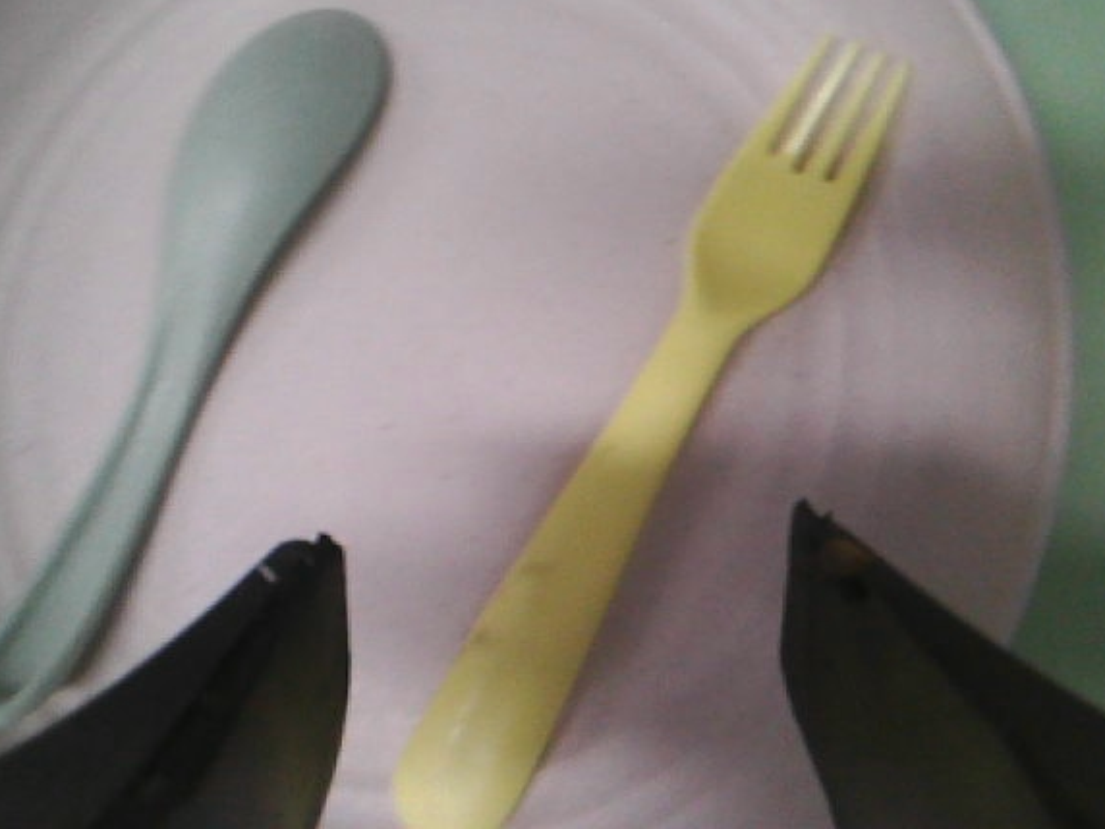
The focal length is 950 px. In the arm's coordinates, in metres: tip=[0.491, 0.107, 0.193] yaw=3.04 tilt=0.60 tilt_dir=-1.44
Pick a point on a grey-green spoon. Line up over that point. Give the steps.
Grey-green spoon: at (286, 113)
Where the gripper would land: (611, 589)
Gap right in the picture: about -0.061 m
Gap up in the picture: about 0.094 m
Picture right, in the arm's axes = (cos(yaw), sin(yaw)) = (cos(3.04), sin(3.04)) = (-0.995, 0.101)
Picture up, in the arm's axes = (-sin(yaw), cos(yaw)) = (-0.101, -0.995)
Move = gap right * picture right + gap up * picture up = -0.061 * (-0.995, 0.101) + 0.094 * (-0.101, -0.995) = (0.051, -0.100) m
Goal = tip + move = (0.491, 0.107) + (0.051, -0.100) = (0.542, 0.007) m
Length of the move = sqrt(0.051^2 + (-0.100)^2) = 0.112 m
Already lined up (within 0.02 m)? 0.112 >= 0.02, so no
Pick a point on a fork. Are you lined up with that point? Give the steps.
Fork: at (767, 228)
Where the gripper would land: (611, 589)
Gap right in the picture: about 0.033 m
Gap up in the picture: about 0.066 m
Picture right, in the arm's axes = (cos(yaw), sin(yaw)) = (cos(3.04), sin(3.04)) = (-0.995, 0.101)
Picture up, in the arm's axes = (-sin(yaw), cos(yaw)) = (-0.101, -0.995)
Move = gap right * picture right + gap up * picture up = 0.033 * (-0.995, 0.101) + 0.066 * (-0.101, -0.995) = (-0.040, -0.062) m
Goal = tip + move = (0.491, 0.107) + (-0.040, -0.062) = (0.451, 0.045) m
Length of the move = sqrt((-0.040)^2 + (-0.062)^2) = 0.074 m
Lined up (within 0.02 m)? 0.074 >= 0.02, so no
